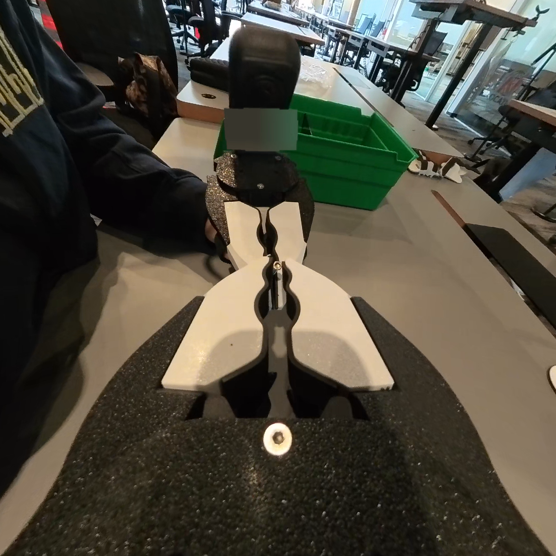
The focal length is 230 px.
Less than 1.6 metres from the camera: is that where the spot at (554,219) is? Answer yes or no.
No.
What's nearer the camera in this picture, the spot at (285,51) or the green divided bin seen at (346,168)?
The spot at (285,51).
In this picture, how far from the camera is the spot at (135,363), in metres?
0.068 metres.
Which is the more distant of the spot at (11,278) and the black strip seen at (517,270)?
The black strip seen at (517,270).
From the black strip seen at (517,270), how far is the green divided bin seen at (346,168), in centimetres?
33.2 centimetres.
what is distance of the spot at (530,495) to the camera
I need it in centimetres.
18.4 centimetres.
